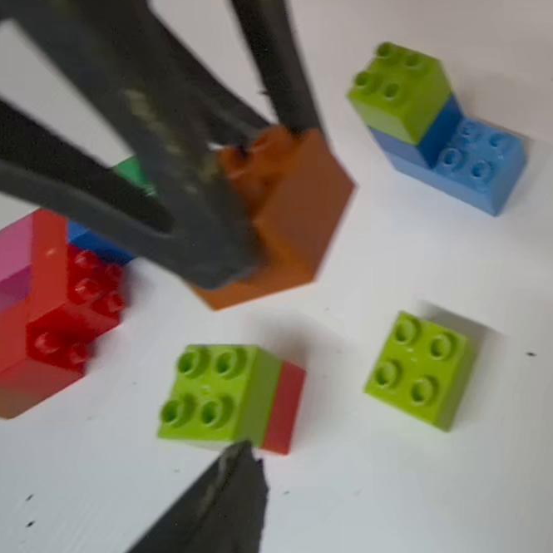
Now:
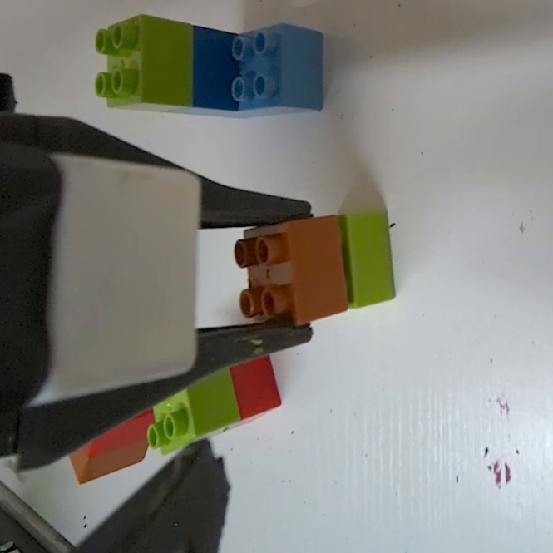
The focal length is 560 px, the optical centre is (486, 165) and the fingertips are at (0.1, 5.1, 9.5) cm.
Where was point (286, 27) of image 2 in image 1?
[521, 143]
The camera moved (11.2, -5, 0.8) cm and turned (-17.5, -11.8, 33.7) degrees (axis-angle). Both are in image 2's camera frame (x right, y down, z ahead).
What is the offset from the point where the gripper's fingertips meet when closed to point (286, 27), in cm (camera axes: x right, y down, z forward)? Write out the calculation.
Same point in image 1: (521, 143)
Lens distortion: small
With the camera's turn undone = (521, 143) rotated by (17.5, 11.8, -33.7) degrees = (567, -83)
Disparity in x = 567 − 286 = 281 px
Pixels from centre = 567 − 486 = 81 px
Depth = (focal length × move right − pixels from centre × move ahead) / disparity = (560 × 11.2 − 81 × 0.8) / 281 = (6272 − 64.8) / 281 = 6207.2 / 281 = 22.1 cm
Right of the camera ≈ -7.9 cm
Down from the camera ≈ -5.1 cm
From the fingertips = (right, down, depth) − fingertips = (-7.9, -5.1, 22.1) − (0.1, 5.1, 9.5) = (-8.0, -10.2, 12.6) cm
If I closed now, would that point be between the fingertips? no
